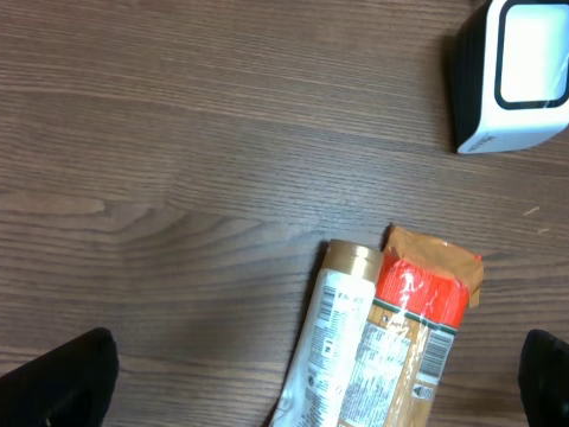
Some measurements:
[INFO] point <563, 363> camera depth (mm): 74
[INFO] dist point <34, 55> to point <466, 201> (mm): 406
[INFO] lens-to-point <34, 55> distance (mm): 341
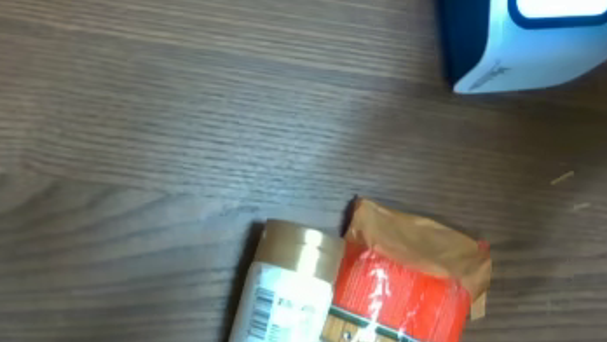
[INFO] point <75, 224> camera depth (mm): 317
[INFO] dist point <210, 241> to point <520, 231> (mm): 206
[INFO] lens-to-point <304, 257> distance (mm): 307
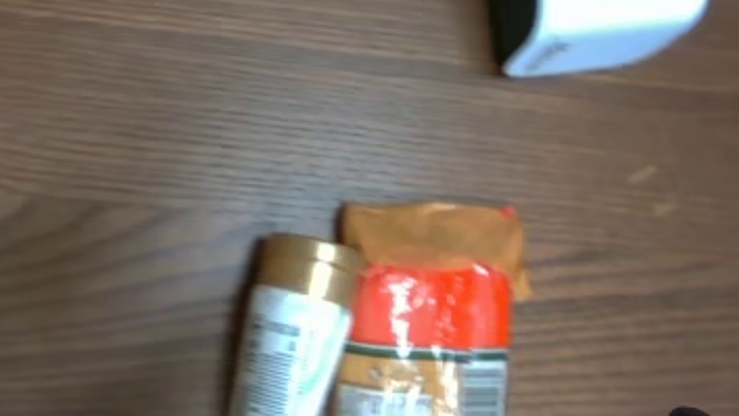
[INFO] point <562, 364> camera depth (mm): 379
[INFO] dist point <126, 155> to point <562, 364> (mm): 255
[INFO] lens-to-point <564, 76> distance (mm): 393
